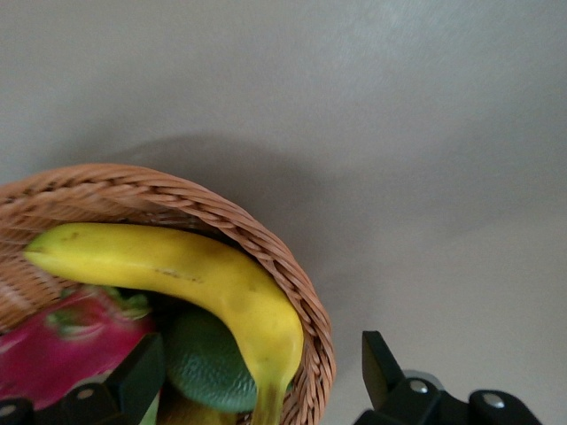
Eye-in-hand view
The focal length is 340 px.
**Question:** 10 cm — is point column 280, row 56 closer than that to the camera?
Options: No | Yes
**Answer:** No

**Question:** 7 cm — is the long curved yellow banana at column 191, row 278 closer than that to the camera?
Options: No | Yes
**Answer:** No

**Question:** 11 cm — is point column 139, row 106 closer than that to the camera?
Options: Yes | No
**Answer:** No

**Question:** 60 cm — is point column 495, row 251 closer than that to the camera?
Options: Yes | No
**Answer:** Yes

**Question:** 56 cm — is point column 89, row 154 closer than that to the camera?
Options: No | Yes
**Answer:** Yes

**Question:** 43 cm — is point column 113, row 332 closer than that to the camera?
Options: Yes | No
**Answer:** Yes

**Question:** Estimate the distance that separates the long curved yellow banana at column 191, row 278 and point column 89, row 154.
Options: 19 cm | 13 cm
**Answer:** 13 cm

